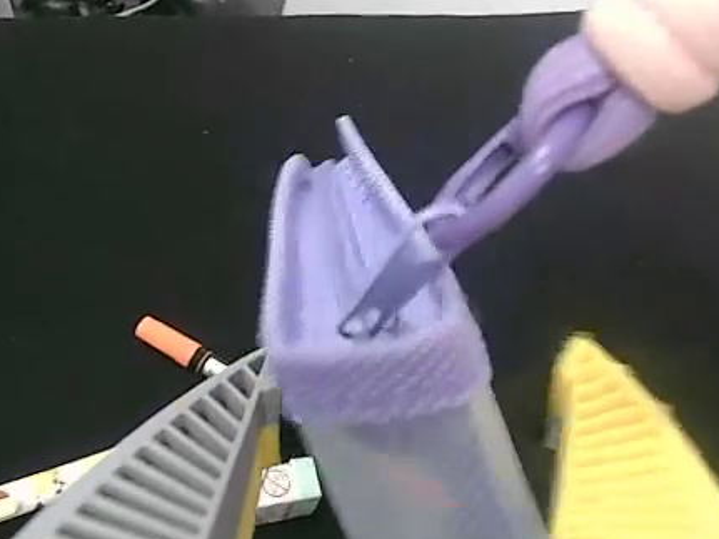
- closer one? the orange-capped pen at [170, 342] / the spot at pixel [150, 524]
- the spot at pixel [150, 524]
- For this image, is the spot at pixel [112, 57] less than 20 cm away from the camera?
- no
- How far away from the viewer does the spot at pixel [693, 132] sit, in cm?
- around 55.4 cm
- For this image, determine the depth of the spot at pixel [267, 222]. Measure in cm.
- around 37.6 cm
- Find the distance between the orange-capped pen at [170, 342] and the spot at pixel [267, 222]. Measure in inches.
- around 3.5 in
